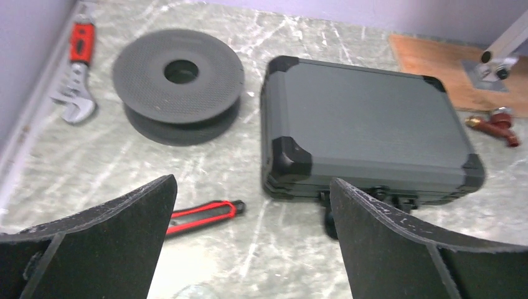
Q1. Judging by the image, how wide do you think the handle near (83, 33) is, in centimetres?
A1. About 3.9 centimetres.

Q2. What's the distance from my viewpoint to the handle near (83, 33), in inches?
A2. Looks like 19.2 inches.

